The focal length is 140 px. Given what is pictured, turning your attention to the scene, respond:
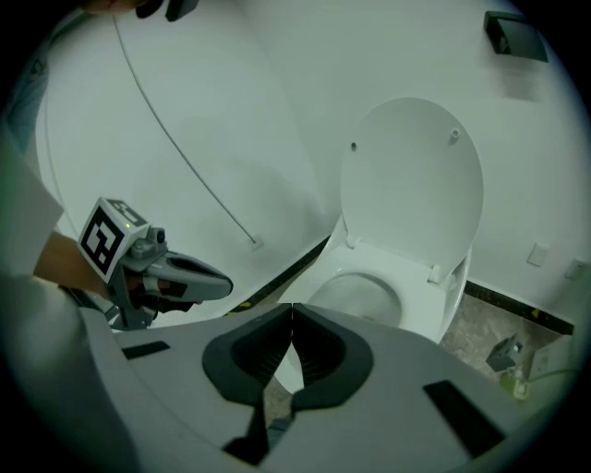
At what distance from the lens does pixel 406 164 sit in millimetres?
252

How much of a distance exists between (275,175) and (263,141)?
0.217 metres

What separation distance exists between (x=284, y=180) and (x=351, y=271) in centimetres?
69.4

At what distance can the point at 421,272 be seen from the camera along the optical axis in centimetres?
26.9

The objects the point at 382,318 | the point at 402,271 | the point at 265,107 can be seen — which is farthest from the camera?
the point at 265,107

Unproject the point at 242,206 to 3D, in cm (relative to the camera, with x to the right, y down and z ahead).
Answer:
(-30.0, -15.9, 75.0)

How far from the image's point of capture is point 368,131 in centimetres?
28.9

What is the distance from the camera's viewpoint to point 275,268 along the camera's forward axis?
0.976 meters

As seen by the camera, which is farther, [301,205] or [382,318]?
[301,205]

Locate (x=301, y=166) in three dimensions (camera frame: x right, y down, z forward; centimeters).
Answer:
(4.0, -46.7, 90.2)

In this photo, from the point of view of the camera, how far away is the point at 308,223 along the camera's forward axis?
1.050m

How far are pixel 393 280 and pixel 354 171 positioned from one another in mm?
321

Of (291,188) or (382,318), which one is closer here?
(382,318)

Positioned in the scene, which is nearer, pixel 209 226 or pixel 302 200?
pixel 209 226

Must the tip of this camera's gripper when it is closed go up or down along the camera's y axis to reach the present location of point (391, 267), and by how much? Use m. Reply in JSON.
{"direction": "down", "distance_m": 0.036}

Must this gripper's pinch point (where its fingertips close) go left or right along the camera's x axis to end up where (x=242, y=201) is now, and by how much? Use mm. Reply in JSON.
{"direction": "left", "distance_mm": 292}

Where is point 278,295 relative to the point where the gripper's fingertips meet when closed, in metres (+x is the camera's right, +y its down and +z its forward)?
(-0.115, 0.373, 0.825)

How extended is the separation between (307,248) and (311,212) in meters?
0.285

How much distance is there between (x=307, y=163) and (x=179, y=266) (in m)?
0.964

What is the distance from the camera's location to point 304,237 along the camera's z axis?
1.057 meters

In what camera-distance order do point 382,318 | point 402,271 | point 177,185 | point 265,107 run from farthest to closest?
point 265,107, point 177,185, point 382,318, point 402,271

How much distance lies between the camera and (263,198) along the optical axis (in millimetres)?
810

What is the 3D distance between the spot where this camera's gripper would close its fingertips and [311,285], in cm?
31.3

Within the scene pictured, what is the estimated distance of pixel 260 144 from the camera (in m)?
0.717

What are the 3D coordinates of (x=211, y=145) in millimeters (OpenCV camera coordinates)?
(-432, -455, 576)

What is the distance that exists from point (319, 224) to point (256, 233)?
52.7cm

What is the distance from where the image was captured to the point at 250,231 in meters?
0.814
